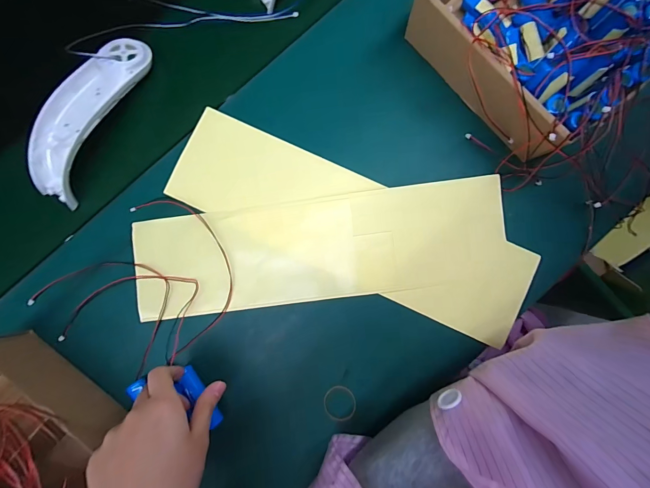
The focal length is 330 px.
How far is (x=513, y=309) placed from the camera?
1.128ft

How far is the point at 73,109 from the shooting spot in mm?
357

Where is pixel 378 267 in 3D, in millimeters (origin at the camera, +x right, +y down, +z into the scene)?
(58, 26, 353)

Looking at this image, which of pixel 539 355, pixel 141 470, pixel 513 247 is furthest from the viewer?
pixel 513 247

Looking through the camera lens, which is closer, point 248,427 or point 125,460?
point 125,460

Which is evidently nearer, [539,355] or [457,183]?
[539,355]

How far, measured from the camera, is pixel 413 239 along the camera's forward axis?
35.2 cm

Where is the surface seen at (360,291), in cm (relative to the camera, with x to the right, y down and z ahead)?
(3.8, 5.1, 35.4)

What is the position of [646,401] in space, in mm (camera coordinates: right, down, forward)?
(188, 92, 191)

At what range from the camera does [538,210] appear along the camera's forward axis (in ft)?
1.156

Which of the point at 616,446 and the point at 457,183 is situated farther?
the point at 457,183

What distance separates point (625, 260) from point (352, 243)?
723 mm

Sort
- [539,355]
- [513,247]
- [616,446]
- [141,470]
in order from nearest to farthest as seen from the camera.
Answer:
[616,446] → [141,470] → [539,355] → [513,247]

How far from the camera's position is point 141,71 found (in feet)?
1.193

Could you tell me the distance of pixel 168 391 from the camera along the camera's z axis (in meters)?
0.271

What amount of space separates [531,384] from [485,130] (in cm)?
25.5

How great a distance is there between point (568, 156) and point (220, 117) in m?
0.350

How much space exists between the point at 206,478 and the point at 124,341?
0.544ft

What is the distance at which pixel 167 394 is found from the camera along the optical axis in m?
0.268

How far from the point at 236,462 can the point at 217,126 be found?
0.363 meters

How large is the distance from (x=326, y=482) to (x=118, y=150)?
430 millimetres

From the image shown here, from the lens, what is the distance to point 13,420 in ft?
0.922

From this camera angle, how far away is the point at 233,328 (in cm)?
35.4
